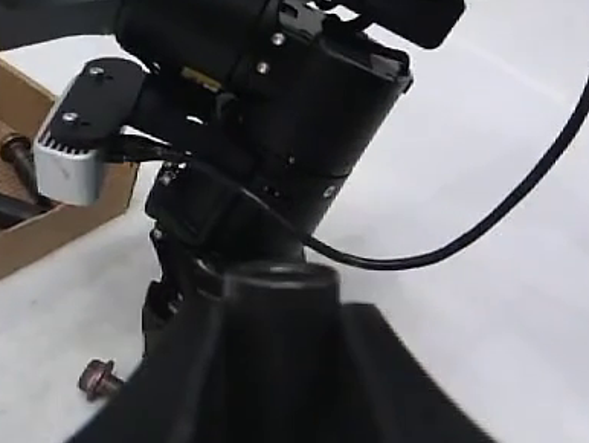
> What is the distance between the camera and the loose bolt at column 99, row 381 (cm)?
Around 35.4 cm
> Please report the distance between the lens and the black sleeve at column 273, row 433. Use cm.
Around 10.6 cm
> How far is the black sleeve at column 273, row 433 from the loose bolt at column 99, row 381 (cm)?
Around 26.7 cm
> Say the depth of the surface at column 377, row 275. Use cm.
Around 48.8 cm
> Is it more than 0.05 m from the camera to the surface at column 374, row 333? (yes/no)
Yes
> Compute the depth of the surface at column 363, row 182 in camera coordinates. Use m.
Around 0.570 m
